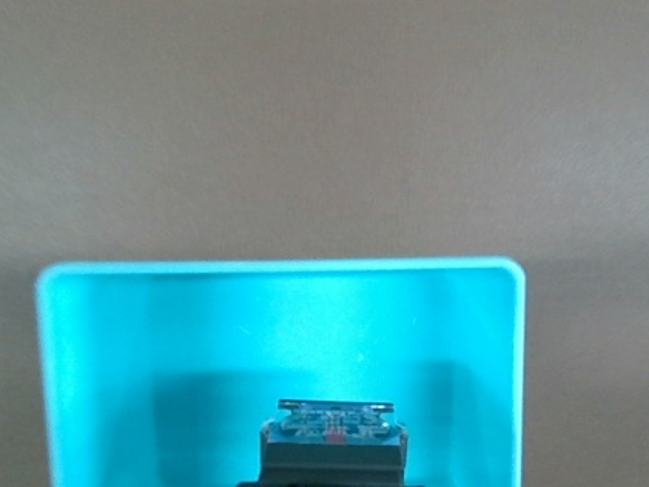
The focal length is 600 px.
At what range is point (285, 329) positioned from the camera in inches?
9.71

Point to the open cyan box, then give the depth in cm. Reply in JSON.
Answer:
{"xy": [102, 378], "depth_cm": 20.7}

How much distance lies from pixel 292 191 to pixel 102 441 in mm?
116

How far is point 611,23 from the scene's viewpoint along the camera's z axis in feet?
0.790

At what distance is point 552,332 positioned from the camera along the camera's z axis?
245 mm

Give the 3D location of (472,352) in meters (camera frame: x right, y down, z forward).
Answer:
(0.058, 0.043, 0.230)

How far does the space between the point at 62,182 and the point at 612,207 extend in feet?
0.736

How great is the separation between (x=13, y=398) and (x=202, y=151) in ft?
0.421

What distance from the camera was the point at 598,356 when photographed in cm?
24.5

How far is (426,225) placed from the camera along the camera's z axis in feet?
0.803

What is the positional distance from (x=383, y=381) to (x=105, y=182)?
13.8 cm

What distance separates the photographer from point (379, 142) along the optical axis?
0.801 feet

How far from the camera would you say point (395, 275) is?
0.801 ft

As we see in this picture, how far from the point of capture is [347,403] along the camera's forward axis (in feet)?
0.561

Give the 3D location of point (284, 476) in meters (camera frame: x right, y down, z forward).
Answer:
(-0.009, 0.054, 0.134)
